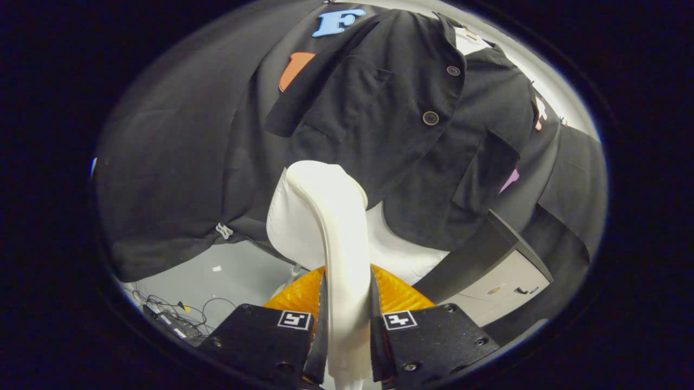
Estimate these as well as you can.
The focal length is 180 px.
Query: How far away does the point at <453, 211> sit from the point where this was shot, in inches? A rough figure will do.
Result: 9
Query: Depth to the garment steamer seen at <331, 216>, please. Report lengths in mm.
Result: 126
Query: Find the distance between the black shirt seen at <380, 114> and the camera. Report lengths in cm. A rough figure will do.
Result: 20
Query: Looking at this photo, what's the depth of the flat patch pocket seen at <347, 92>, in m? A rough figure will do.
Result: 0.19
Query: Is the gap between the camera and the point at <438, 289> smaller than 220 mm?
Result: No.
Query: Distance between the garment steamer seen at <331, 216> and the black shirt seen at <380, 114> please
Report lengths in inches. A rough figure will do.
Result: 7
